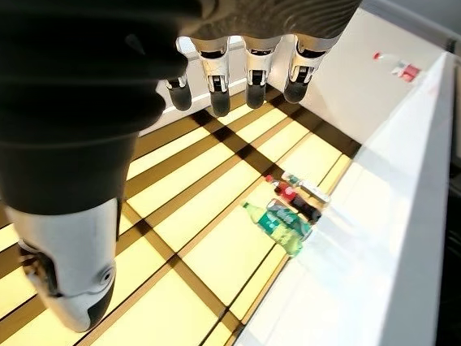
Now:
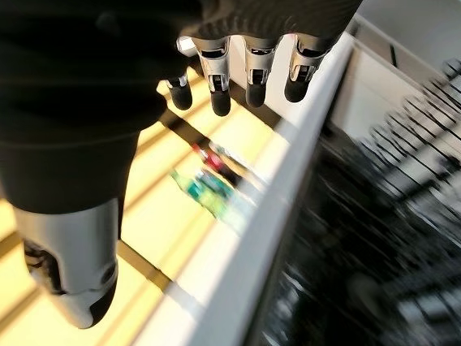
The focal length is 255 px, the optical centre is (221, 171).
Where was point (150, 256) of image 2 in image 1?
[220, 293]
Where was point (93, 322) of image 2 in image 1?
on the gripper
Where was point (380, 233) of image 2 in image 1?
out of view
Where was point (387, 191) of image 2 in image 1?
out of view
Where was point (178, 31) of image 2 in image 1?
on the gripper
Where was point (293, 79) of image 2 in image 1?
on the gripper
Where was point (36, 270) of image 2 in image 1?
on the gripper
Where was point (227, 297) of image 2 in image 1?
out of view
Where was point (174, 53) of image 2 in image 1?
on the gripper
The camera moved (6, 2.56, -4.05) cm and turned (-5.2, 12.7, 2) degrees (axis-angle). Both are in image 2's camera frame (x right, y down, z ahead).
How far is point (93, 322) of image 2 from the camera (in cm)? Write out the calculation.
Same point in image 1: it moves with the camera, so can't triangulate
Depth by eye ≈ 8.0 cm
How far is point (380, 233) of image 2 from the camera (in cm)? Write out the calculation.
Same point in image 1: out of view, so can't triangulate
Depth by eye ≈ 47.6 cm
